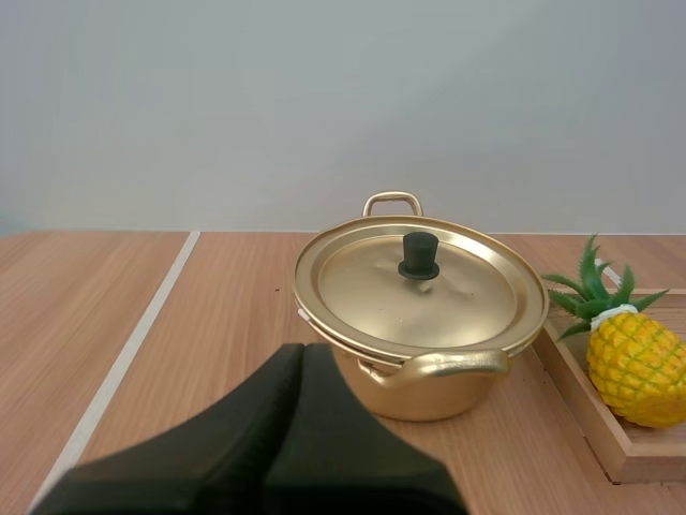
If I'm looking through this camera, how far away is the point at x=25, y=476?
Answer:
Close to 231 mm.
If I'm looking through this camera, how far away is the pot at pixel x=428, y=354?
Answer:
Close to 195 mm.
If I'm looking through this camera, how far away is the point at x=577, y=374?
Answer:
Close to 277 mm.
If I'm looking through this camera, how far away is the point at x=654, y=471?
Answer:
Close to 234 mm.
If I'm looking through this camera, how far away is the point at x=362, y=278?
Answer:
Close to 281 mm.
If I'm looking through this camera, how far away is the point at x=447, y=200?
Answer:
Close to 480 mm.
